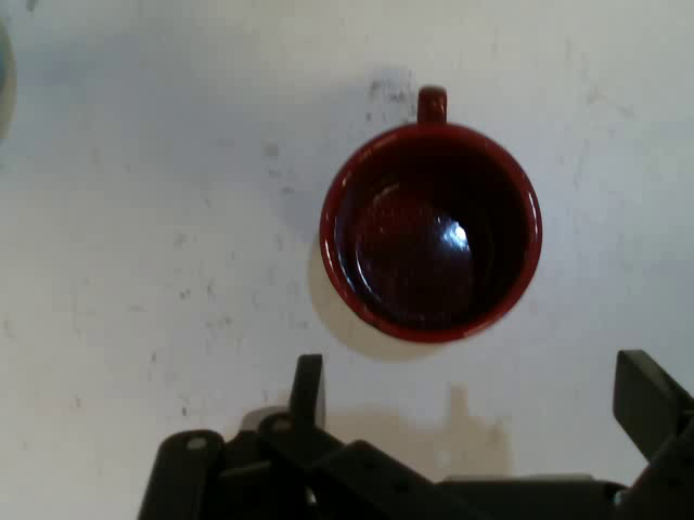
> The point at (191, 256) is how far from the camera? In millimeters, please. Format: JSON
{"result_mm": 396}
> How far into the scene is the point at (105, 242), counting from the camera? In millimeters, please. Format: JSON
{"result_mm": 401}
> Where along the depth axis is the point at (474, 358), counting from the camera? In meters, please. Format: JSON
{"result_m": 0.376}
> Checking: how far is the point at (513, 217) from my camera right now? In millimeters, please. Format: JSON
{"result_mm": 322}
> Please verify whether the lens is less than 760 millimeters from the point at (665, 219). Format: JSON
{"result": true}
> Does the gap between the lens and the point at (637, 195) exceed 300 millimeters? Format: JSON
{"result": true}
